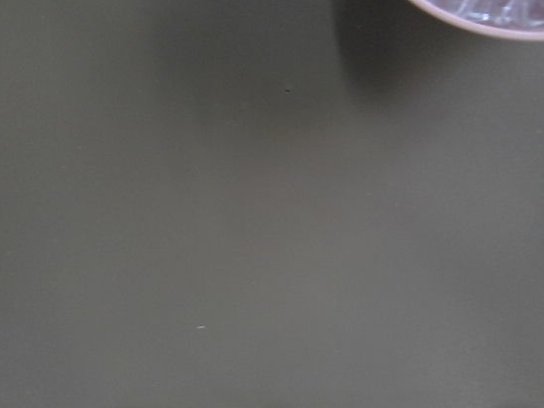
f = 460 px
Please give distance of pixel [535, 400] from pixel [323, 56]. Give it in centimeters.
29.6
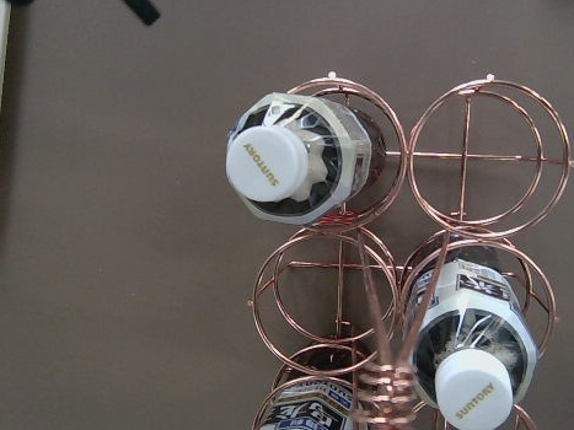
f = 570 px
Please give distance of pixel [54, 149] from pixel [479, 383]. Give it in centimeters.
36.9
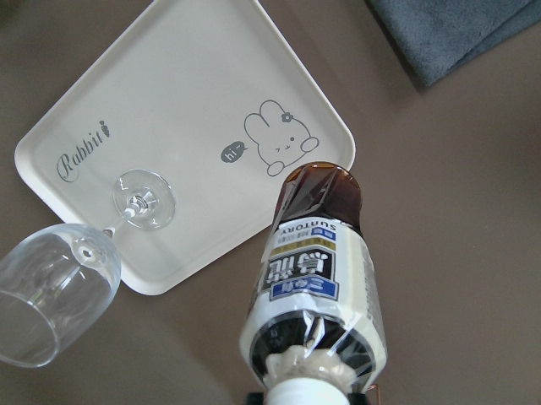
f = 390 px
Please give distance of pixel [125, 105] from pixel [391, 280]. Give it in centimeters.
32.8
